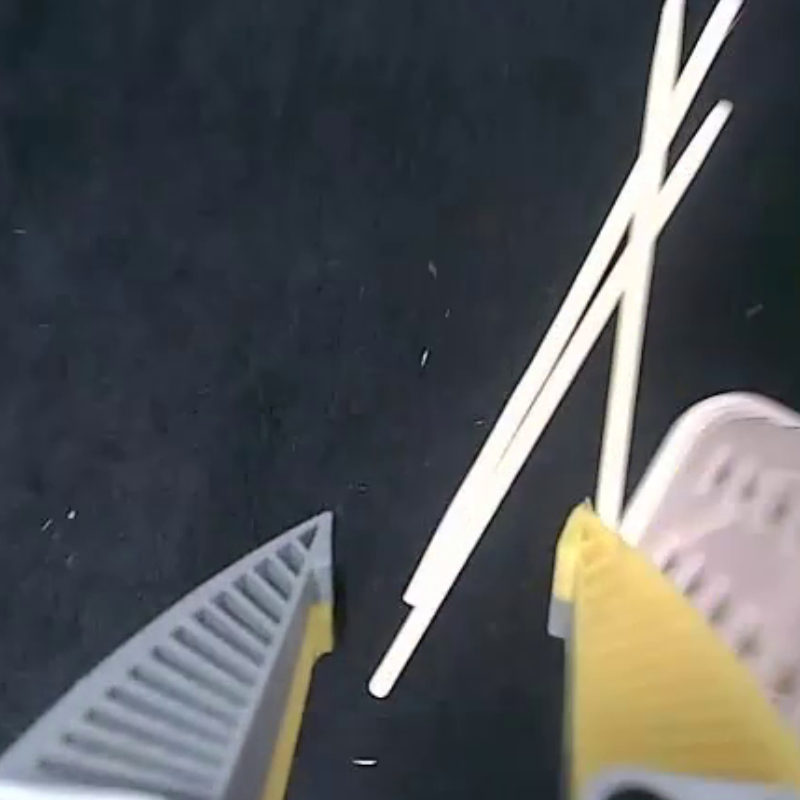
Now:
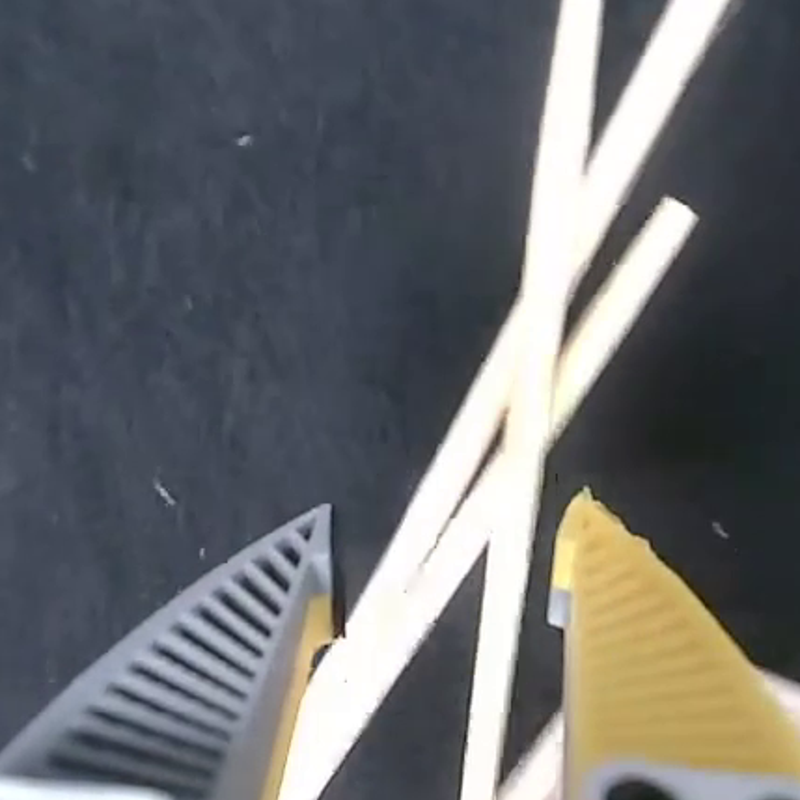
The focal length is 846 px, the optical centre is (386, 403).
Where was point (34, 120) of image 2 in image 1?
[397, 59]
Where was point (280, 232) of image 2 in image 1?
[509, 119]
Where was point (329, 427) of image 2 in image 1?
[524, 231]
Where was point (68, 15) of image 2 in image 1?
[422, 12]
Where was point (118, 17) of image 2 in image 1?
[445, 14]
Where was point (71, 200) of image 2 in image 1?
[408, 99]
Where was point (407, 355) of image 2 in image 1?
[569, 189]
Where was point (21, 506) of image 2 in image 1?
[345, 277]
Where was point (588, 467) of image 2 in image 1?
[665, 261]
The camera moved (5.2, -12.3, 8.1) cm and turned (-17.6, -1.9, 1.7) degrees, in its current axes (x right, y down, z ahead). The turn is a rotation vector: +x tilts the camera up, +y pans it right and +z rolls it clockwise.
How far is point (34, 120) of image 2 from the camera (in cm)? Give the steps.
In image 1: (397, 59)
Lens distortion: small
Without the rotation = (397, 59) rotated by (17.6, 1.9, -1.7) degrees = (414, -301)
Parallax in y = -301 - 120 = -421 px
Pixels from centre = -301 - 403 = -704 px
Depth = (focal length * move down - pixels from centre * move ahead) / parallax = (846 * (-12.3) - (-704) * 8.1) / (-421) = (-10405.8 - (-5702.4)) / (-421) = -4703.4 / (-421) = 11.2 cm
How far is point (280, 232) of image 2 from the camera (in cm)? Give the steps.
In image 1: (509, 119)
Lens distortion: small
Without the rotation = (509, 119) rotated by (17.6, 1.9, -1.7) degrees = (548, -223)
Parallax in y = -223 - 232 = -455 px
Pixels from centre = -223 - 403 = -626 px
Depth = (focal length * move down - pixels from centre * move ahead) / parallax = (846 * (-12.3) - (-626) * 8.1) / (-455) = (-10405.8 - (-5070.6)) / (-455) = -5335.2 / (-455) = 11.7 cm
